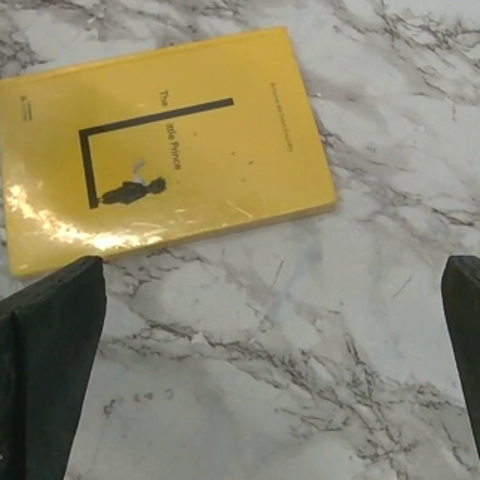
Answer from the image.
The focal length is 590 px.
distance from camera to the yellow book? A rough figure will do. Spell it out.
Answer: Forty centimetres
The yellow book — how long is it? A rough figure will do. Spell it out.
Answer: Twenty-two centimetres
